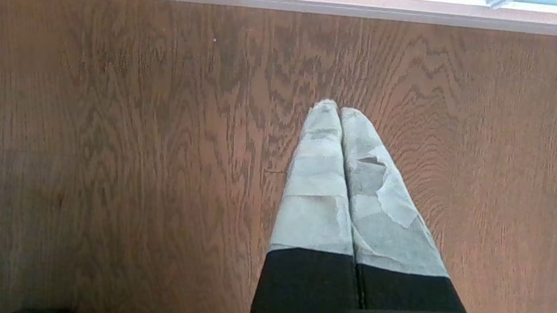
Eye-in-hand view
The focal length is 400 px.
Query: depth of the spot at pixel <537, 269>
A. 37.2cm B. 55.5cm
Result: B.
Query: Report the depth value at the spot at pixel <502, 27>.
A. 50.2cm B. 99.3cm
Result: A.
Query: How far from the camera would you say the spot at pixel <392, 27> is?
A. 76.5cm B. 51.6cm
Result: B.
